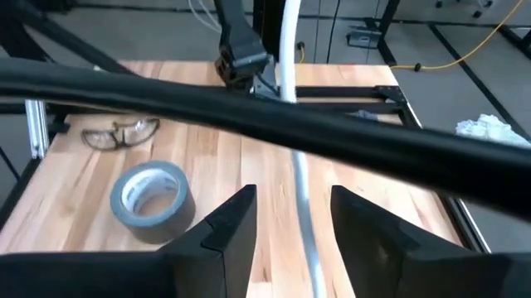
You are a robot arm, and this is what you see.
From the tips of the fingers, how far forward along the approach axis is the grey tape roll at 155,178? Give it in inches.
10.9
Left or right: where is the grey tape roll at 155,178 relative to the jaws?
left
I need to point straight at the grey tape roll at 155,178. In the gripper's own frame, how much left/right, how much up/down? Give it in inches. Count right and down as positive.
-7.5, 5.2
